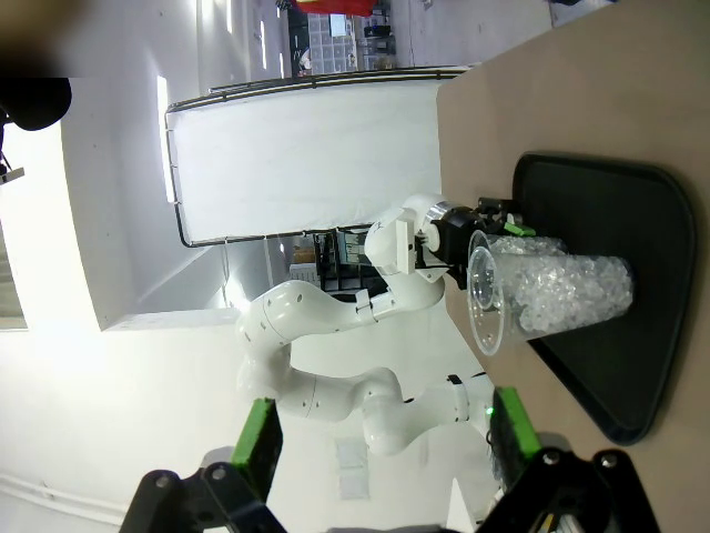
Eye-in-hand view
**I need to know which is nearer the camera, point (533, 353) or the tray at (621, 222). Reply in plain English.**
The tray at (621, 222).

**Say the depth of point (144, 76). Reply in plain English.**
The depth is 2.43 metres.

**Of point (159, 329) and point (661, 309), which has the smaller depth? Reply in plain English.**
I'd say point (661, 309).

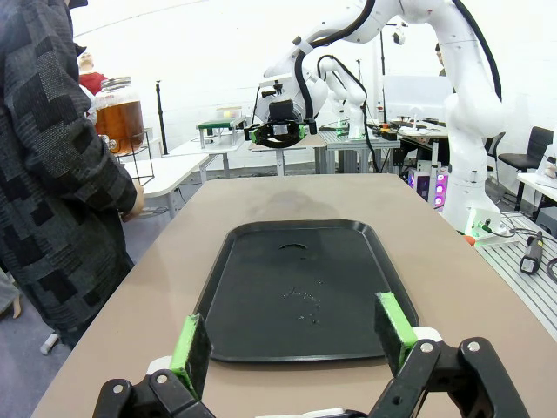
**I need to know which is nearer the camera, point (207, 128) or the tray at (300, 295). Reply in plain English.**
The tray at (300, 295).

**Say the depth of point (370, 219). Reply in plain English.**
The depth is 0.62 metres.

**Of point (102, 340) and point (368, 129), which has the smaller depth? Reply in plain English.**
I'd say point (102, 340).

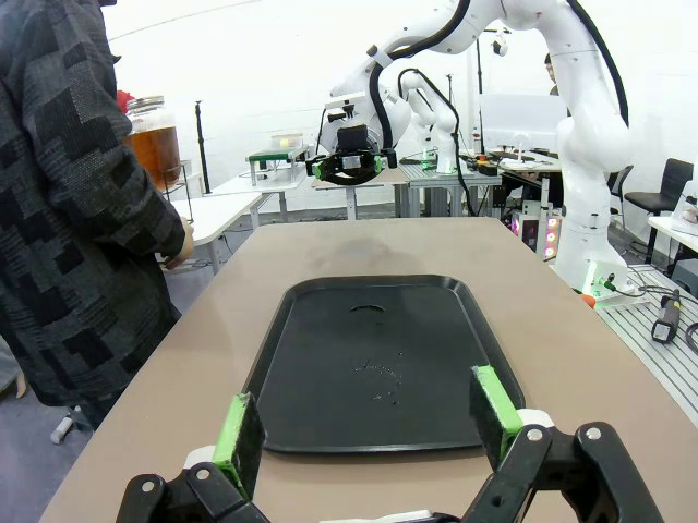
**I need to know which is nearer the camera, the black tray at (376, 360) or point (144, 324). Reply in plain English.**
The black tray at (376, 360).

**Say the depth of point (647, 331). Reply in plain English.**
The depth is 0.63 metres.

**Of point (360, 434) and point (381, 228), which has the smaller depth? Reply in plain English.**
I'd say point (360, 434).

